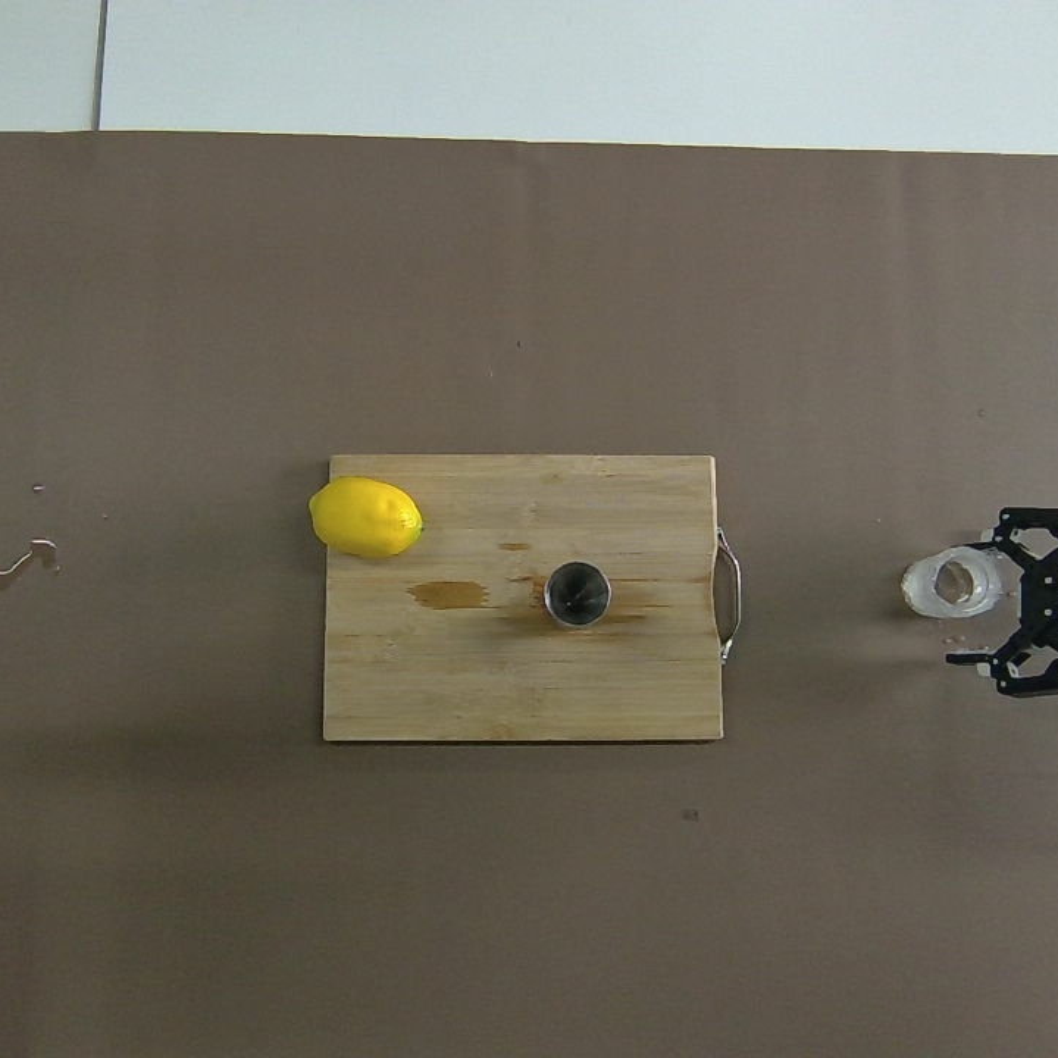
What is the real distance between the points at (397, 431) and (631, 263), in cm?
26.4
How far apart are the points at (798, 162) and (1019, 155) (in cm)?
20.6
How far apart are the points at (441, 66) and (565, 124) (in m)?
0.128
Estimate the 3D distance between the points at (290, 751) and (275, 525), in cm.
19.6
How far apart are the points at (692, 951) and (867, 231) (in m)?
0.656
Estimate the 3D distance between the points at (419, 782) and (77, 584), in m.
0.338
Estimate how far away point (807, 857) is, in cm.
84.9
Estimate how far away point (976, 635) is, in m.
0.873
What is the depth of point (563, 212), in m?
0.926
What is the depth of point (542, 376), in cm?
89.7
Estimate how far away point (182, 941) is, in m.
0.826
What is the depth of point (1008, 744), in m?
0.855
